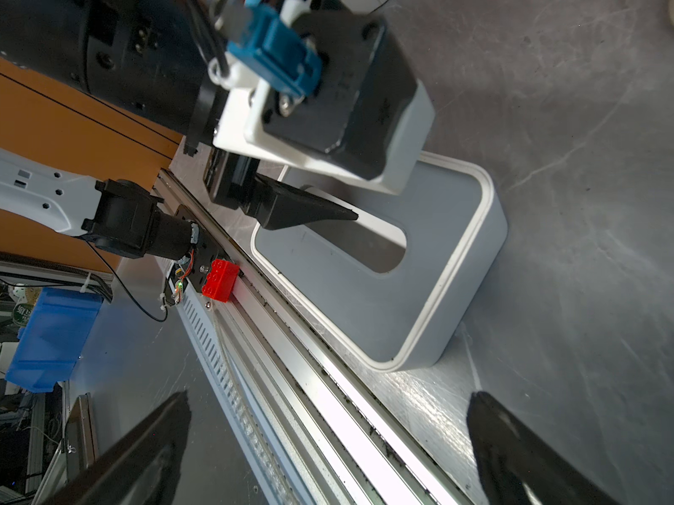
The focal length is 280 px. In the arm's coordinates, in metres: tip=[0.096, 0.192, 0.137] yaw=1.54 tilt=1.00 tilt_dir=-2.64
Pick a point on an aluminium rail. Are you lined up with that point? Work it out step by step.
Aluminium rail: pixel (305, 341)
Spot straight below the gripper: (450, 383)
Offset right in the image ≈ -0.136 m
Offset up in the image ≈ 0.029 m
Image right, in the arm's axes = (cos(yaw), sin(yaw)) = (cos(1.54), sin(1.54)) = (0.031, 1.000)
Image up, in the arm's axes = (-sin(yaw), cos(yaw)) = (-1.000, 0.031)
Move = offset right × image right + offset up × image up = -0.136 × (0.031, 1.000) + 0.029 × (-1.000, 0.031) = (-0.033, -0.135) m
Target = tip + move = (0.096, 0.192) + (-0.033, -0.135) = (0.063, 0.057) m
Length of the move = √((-0.033)² + (-0.135)²) = 0.139 m
Lined up (within 0.02 m)? 0.139 ≥ 0.02, so no
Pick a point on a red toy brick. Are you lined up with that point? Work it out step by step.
Red toy brick: pixel (220, 280)
Spot straight below the gripper: (450, 383)
Offset right in the image ≈ -0.266 m
Offset up in the image ≈ 0.101 m
Image right, in the arm's axes = (cos(yaw), sin(yaw)) = (cos(1.54), sin(1.54)) = (0.031, 1.000)
Image up, in the arm's axes = (-sin(yaw), cos(yaw)) = (-1.000, 0.031)
Move = offset right × image right + offset up × image up = -0.266 × (0.031, 1.000) + 0.101 × (-1.000, 0.031) = (-0.109, -0.263) m
Target = tip + move = (0.096, 0.192) + (-0.109, -0.263) = (-0.013, -0.071) m
Length of the move = √((-0.109)² + (-0.263)²) = 0.285 m
Lined up (within 0.02 m)? 0.285 ≥ 0.02, so no
